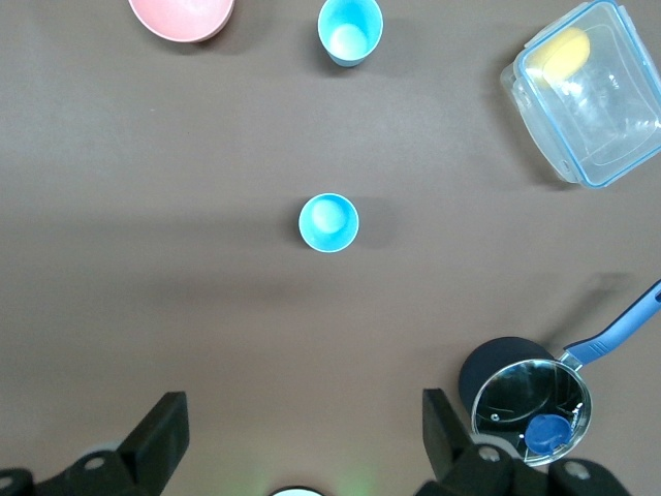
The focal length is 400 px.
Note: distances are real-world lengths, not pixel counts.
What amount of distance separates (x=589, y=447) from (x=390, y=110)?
64.8cm

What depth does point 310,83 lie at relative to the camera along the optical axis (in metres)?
0.55

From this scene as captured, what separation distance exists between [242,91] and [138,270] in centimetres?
31.3

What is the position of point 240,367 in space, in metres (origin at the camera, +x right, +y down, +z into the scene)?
(-0.151, 0.192, 0.650)

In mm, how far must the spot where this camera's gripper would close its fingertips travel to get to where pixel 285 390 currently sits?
527

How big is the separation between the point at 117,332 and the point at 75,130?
313 millimetres

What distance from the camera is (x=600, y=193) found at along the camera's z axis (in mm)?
581

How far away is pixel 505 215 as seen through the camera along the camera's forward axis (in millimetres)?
590

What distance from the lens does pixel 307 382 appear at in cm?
65.4

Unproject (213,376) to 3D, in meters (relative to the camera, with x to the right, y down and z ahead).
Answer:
(-0.197, 0.209, 0.654)

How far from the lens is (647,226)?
590 millimetres

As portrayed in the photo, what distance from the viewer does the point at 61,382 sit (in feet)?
2.17

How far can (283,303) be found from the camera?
62.5 cm

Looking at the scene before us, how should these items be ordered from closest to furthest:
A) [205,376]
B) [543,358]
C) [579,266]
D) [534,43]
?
[534,43] < [543,358] < [579,266] < [205,376]

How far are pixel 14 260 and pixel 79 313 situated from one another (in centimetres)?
12.4

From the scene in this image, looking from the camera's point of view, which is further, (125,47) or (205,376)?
(205,376)

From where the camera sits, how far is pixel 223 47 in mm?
545

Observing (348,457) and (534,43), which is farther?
(348,457)

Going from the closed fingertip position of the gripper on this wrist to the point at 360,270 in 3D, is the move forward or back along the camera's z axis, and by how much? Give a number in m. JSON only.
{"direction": "forward", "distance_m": 0.448}

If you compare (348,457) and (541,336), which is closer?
(541,336)

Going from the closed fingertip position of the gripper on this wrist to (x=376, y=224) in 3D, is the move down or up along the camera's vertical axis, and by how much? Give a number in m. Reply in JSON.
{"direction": "up", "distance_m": 0.097}

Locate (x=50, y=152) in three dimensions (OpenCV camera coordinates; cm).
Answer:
(-41.4, -14.2, 57.9)

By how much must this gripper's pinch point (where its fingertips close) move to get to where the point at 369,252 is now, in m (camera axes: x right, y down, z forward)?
(0.065, -0.055, 0.442)

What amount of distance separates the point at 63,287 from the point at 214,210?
0.28 meters

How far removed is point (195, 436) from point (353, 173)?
515mm

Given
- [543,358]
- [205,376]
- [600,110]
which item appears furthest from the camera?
[205,376]

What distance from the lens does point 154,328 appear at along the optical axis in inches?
25.07
